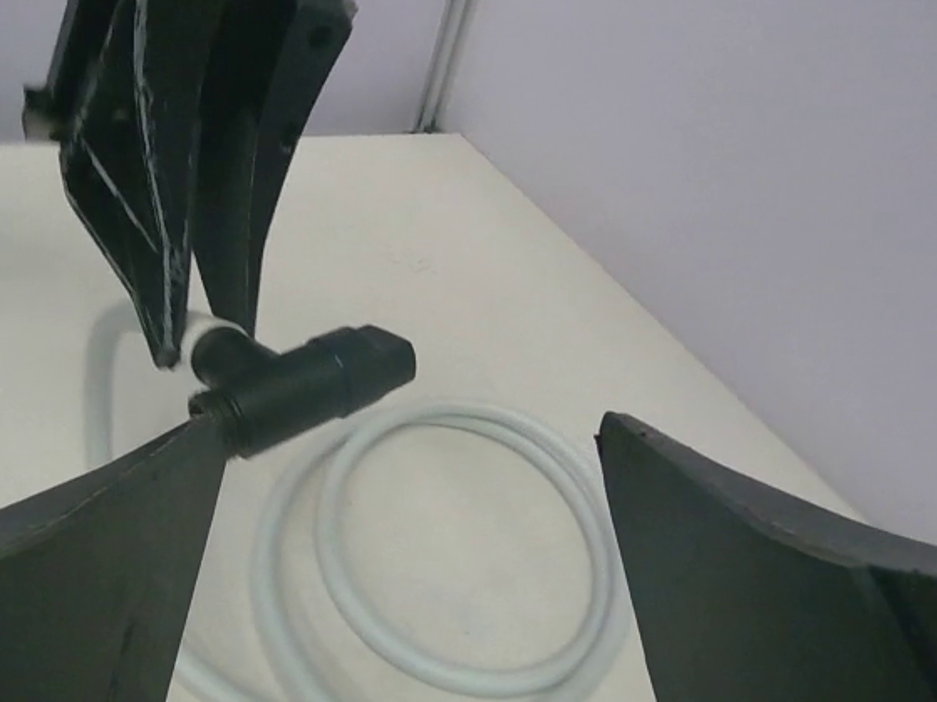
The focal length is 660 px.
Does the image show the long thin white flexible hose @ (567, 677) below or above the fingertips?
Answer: below
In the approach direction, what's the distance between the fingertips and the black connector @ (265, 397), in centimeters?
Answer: 1.9 centimeters
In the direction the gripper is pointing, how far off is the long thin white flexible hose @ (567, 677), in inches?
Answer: 0.7 inches
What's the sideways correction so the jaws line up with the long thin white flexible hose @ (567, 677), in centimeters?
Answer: 9.3 centimeters to the right
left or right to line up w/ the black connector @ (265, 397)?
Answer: left
